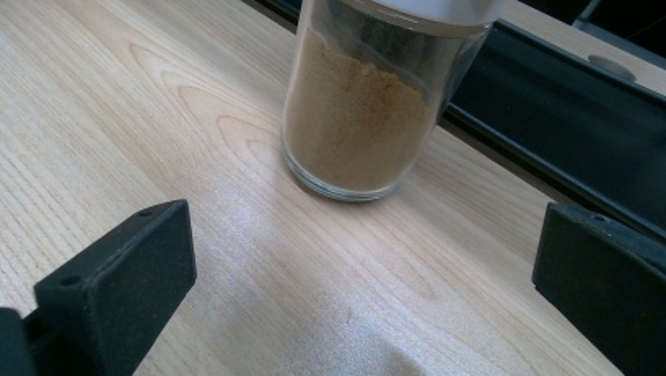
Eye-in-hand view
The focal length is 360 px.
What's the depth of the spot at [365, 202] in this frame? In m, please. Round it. 0.13 m.
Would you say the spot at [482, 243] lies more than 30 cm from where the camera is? No.
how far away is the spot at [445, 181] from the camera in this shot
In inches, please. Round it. 6 in.
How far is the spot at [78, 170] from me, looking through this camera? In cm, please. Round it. 11 cm.
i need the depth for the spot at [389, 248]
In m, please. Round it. 0.12 m.
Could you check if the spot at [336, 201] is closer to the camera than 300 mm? Yes.
